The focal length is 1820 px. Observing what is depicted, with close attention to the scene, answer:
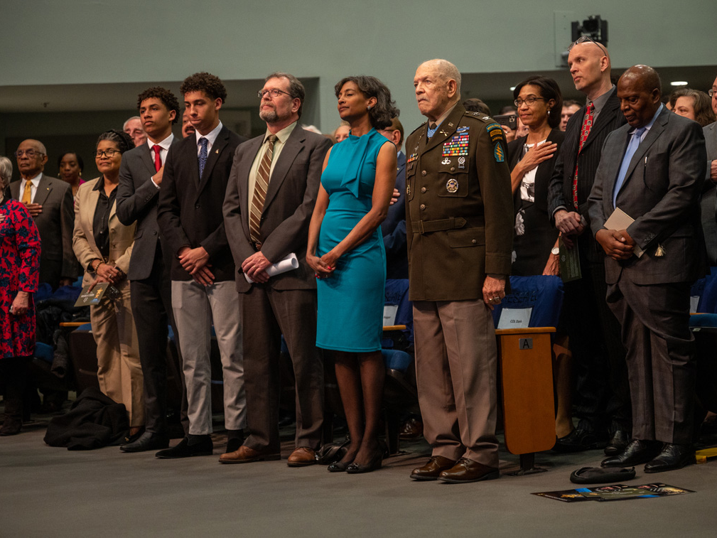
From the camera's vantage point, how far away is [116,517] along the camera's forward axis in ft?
20.5

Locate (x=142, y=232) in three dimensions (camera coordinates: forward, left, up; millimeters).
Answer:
(9209, 1091, 183)

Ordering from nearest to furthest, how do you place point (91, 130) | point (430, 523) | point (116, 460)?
point (430, 523), point (116, 460), point (91, 130)

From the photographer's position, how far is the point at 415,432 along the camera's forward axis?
965cm

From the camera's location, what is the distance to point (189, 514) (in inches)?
245

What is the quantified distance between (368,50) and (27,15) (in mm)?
3341

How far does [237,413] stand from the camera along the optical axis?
8.61 metres

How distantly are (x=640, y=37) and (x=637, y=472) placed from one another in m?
11.2

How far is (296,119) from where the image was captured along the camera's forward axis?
8619 millimetres

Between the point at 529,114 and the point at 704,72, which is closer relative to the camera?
the point at 529,114

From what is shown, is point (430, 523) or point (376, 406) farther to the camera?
point (376, 406)

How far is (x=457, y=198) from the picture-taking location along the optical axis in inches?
282

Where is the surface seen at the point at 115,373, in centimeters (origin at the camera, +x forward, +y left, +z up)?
(1022, 136, -59)

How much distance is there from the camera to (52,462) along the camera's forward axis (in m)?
8.67

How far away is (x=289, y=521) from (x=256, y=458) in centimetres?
240

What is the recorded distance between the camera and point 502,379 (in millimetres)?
7314

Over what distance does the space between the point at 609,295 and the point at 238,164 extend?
1.97 metres

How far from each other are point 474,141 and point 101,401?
11.7 ft

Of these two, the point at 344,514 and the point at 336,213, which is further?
the point at 336,213

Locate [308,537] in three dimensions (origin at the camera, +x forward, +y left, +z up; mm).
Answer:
(5485, 152, -808)

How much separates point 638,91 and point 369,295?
140 cm

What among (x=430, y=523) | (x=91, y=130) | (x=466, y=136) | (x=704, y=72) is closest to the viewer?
(x=430, y=523)

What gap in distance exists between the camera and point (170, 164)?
29.3 feet
